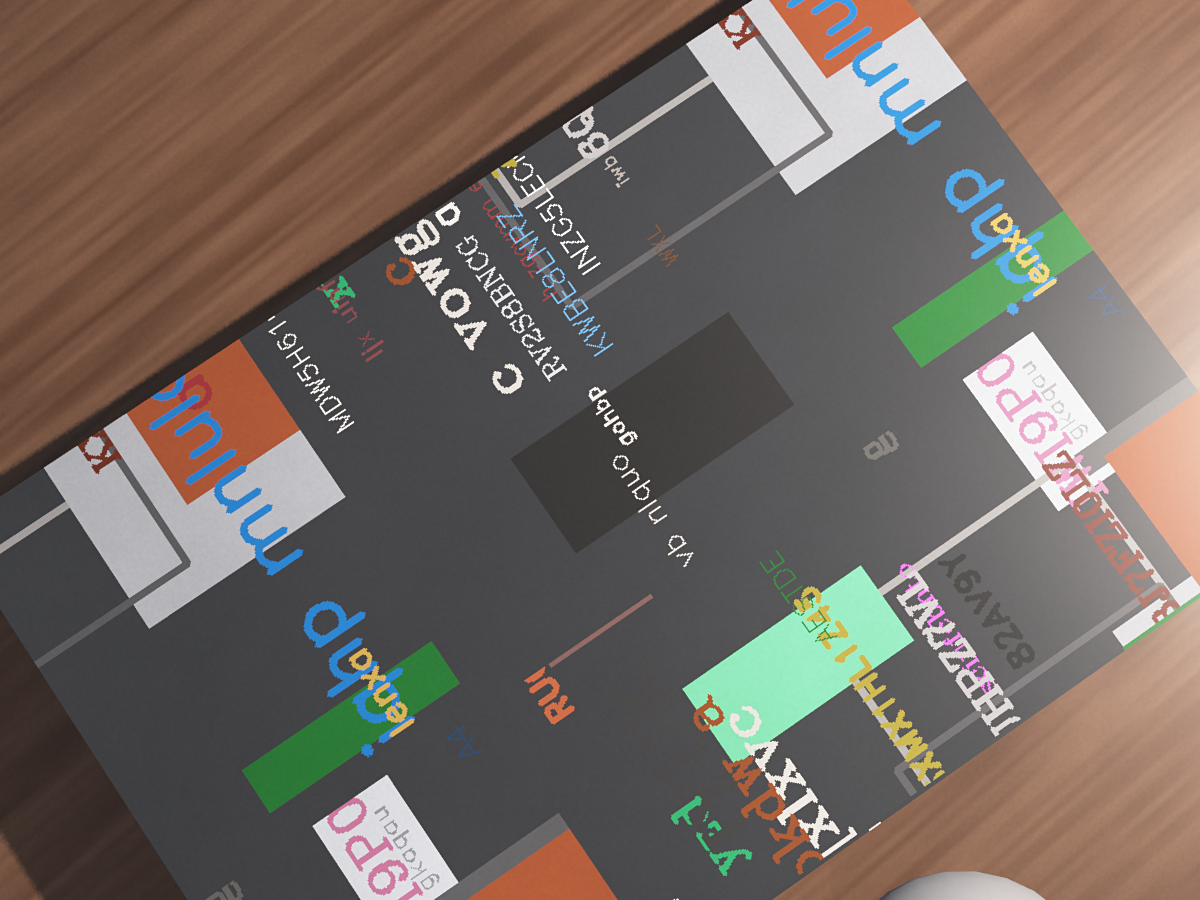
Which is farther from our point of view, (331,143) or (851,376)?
(331,143)

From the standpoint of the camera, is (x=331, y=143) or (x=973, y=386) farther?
(x=331, y=143)

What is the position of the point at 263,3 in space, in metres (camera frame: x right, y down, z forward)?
(-0.081, -0.107, 0.545)

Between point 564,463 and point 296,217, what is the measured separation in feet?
0.31

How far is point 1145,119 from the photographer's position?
540 millimetres

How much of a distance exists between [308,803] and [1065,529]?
6.83 inches

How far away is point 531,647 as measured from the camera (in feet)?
1.61

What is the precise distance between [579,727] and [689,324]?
0.09 m

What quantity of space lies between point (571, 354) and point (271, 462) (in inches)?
2.75

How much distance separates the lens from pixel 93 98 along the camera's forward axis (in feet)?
1.78

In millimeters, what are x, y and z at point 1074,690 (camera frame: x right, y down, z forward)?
(108, 55, 517)

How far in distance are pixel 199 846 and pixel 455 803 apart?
0.06 m

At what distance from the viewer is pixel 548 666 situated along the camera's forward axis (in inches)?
19.28

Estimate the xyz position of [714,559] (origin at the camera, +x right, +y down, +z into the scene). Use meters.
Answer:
(0.025, 0.024, 0.494)

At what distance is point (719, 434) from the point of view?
0.50 meters

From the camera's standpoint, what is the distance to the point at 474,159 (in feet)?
1.77

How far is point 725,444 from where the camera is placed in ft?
1.63

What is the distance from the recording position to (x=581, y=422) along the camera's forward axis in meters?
0.50

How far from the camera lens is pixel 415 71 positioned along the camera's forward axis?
542 mm
